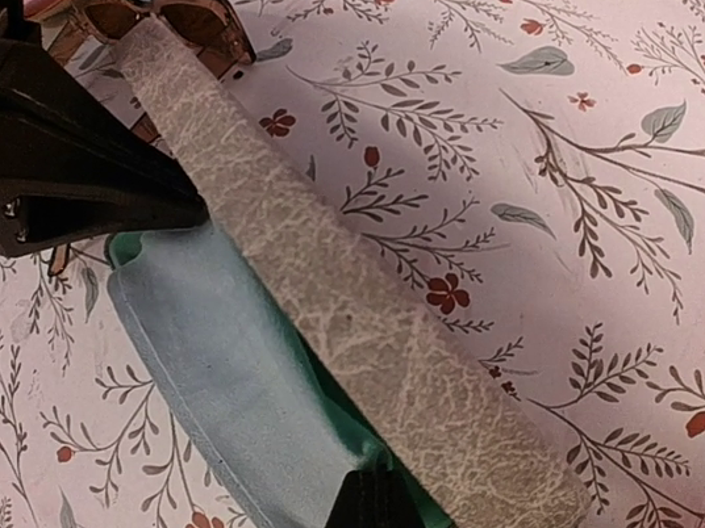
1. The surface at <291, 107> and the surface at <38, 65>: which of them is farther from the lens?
surface at <291, 107>
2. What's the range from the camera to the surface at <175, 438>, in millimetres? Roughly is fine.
150
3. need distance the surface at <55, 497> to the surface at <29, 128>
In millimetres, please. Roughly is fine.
156
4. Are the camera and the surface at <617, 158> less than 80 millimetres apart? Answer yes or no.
No
